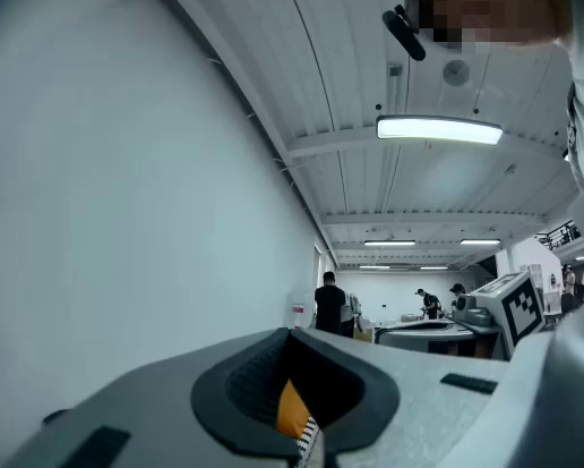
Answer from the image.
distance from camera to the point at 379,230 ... 158 in.
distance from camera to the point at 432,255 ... 181 in.
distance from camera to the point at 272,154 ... 75 in.
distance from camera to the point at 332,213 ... 139 in.
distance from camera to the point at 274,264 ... 72 in.
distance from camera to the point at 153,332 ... 23 in.
